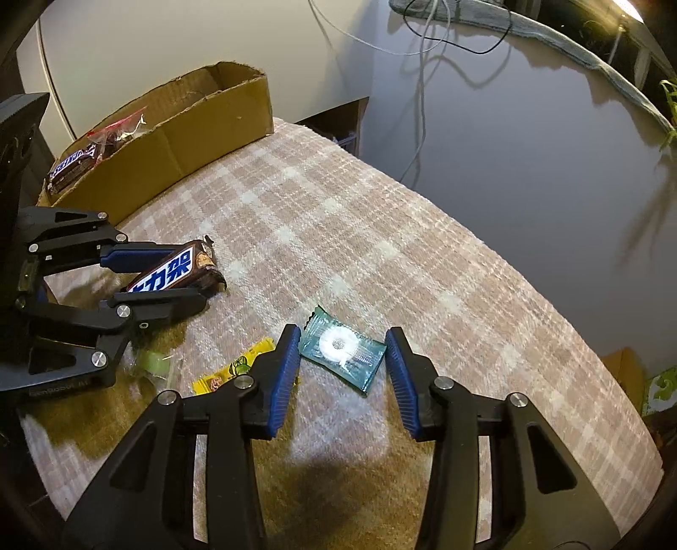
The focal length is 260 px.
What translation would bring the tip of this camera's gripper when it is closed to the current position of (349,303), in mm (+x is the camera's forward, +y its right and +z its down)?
(7, 4, -17)

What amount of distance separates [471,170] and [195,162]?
539 mm

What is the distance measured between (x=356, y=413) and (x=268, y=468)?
0.166 feet

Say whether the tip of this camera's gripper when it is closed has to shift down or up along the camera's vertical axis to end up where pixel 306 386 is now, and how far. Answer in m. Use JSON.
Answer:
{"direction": "down", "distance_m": 0.020}

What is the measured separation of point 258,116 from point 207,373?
211mm

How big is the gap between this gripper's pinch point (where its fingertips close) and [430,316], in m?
0.049

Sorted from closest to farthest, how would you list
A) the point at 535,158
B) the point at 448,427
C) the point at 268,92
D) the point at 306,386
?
the point at 448,427 < the point at 306,386 < the point at 268,92 < the point at 535,158

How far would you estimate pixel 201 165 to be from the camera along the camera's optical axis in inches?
7.78

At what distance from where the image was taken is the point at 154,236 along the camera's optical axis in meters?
0.160

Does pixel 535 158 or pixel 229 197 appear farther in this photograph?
pixel 535 158

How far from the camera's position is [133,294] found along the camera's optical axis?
0.315 feet

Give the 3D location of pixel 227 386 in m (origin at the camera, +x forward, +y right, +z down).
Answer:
(0.072, -0.036, 0.039)

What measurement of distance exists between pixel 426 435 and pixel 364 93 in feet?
2.279

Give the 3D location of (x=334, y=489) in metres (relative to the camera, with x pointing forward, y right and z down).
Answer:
(0.086, -0.003, 0.102)

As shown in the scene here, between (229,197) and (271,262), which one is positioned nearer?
(271,262)

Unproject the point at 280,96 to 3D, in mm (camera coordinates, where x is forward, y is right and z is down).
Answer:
(417, -114, -327)

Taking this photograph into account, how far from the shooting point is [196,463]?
0.283 feet

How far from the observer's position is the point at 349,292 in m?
0.140

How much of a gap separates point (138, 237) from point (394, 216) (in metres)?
0.196

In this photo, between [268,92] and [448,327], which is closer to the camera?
[448,327]

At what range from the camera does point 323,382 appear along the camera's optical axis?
115 millimetres

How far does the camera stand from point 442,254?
15.3cm

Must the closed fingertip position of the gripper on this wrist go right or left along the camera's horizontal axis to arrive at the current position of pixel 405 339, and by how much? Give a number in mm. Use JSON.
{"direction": "right", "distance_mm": 27}

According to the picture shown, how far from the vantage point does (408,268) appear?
148 millimetres

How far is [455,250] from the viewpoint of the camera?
0.155 meters

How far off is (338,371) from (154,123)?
36.3 centimetres

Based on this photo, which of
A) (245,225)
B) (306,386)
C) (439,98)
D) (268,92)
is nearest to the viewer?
(306,386)
